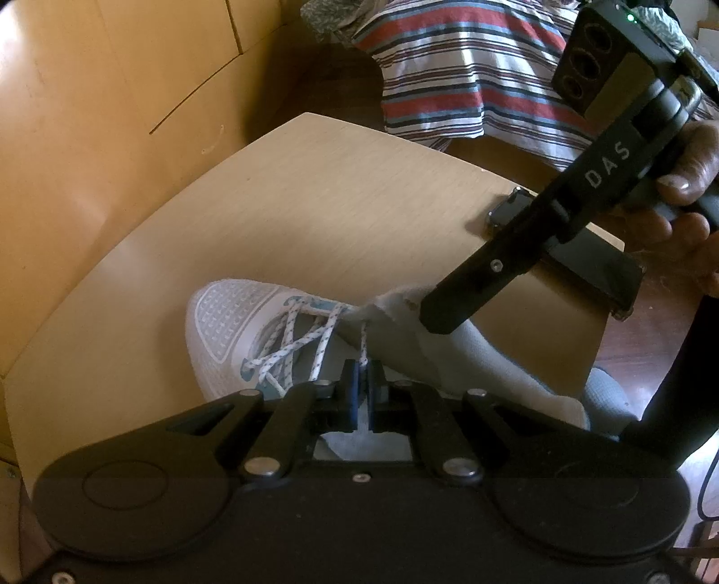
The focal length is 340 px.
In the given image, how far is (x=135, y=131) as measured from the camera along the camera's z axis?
1.312ft

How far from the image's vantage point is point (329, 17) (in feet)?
2.446

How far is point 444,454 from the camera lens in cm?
6.3

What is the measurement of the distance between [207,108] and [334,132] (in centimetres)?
34.5

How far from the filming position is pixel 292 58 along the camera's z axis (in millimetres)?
932

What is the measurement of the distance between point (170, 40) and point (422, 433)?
69.2 centimetres

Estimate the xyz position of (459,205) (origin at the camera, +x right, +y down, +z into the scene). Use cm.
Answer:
(10.3, -9.5, 34.1)

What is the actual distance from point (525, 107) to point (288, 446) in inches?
25.28

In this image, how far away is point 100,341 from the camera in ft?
0.904

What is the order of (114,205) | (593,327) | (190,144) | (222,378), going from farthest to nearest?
1. (190,144)
2. (114,205)
3. (593,327)
4. (222,378)

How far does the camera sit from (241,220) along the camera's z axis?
1.156 ft

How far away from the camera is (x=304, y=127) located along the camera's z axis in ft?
1.533

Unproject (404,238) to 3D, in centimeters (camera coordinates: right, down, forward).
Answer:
(4.1, -5.4, 31.8)

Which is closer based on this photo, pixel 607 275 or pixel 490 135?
pixel 607 275

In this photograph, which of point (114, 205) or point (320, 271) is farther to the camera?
point (114, 205)

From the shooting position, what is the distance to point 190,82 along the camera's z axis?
1.635 ft

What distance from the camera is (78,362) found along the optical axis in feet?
0.860

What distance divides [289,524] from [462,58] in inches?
23.45

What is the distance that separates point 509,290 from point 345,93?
1053 millimetres

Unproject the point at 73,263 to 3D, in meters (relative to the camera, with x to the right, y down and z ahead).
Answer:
(-0.393, -0.043, 0.334)

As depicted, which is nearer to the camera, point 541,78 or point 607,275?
point 607,275

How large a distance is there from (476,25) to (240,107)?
0.571 meters

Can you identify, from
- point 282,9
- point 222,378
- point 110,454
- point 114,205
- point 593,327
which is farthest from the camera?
point 282,9
